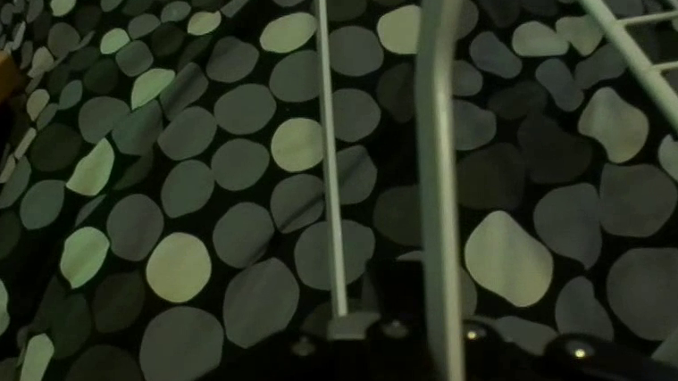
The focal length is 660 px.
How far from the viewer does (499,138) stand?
43.7cm

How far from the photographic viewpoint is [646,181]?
1.366 feet

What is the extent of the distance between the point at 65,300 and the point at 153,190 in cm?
9.0

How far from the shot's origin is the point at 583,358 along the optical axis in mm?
121

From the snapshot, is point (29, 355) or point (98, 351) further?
point (29, 355)

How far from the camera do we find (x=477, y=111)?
45.6 cm

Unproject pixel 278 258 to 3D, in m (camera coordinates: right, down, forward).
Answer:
(-0.037, 0.041, 0.393)

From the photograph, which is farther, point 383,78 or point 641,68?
point 383,78

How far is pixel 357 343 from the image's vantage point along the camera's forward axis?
12.9 cm

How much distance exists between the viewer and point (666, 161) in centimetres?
42.3

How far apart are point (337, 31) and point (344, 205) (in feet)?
0.459

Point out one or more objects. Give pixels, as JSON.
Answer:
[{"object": "clothes hanger", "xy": [438, 137]}]

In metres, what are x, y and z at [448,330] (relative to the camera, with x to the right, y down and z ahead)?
(0.021, 0.027, 0.127)

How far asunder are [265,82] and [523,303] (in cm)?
23.0

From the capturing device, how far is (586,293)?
0.366m

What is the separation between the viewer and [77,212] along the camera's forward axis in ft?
1.479

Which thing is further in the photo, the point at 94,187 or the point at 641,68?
the point at 94,187

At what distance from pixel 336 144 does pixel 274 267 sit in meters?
0.094
